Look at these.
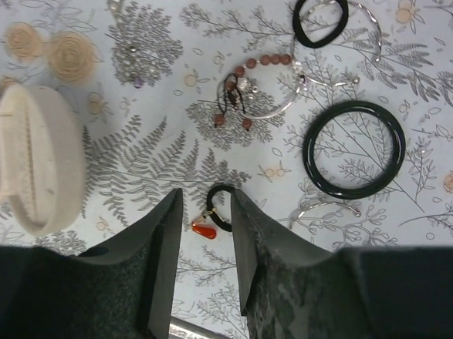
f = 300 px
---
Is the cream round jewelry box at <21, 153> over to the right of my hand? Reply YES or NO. NO.
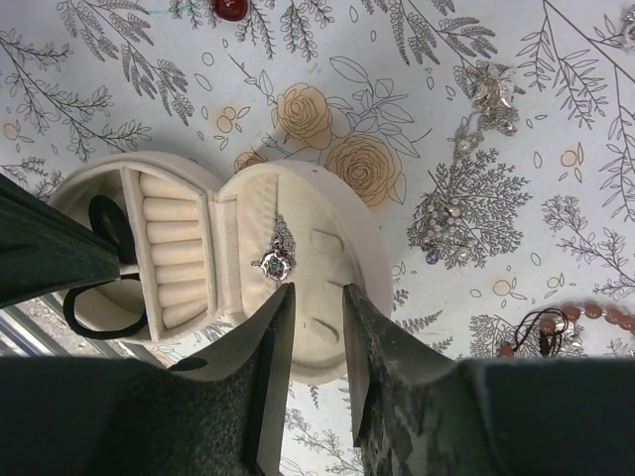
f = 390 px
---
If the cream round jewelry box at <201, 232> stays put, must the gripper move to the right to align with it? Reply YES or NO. NO.
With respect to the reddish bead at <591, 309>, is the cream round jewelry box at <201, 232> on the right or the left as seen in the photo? Left.
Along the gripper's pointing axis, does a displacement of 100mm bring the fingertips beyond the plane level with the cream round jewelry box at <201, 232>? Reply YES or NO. YES.
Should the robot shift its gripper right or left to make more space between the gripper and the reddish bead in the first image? Left.
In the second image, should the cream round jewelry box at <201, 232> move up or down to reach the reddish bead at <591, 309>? Down.
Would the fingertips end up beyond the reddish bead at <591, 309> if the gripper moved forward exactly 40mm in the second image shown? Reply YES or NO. YES.
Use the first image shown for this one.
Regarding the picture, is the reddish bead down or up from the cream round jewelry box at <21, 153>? Up.
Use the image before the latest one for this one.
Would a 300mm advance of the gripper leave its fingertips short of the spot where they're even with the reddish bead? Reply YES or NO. NO.
